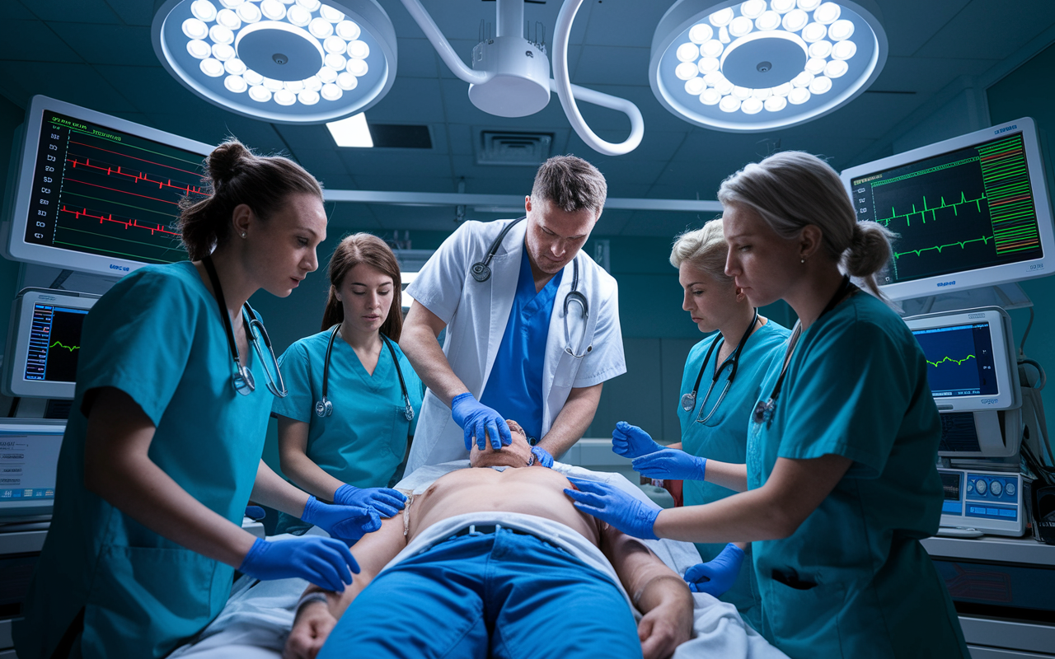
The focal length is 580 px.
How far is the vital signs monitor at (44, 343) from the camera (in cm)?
167.1
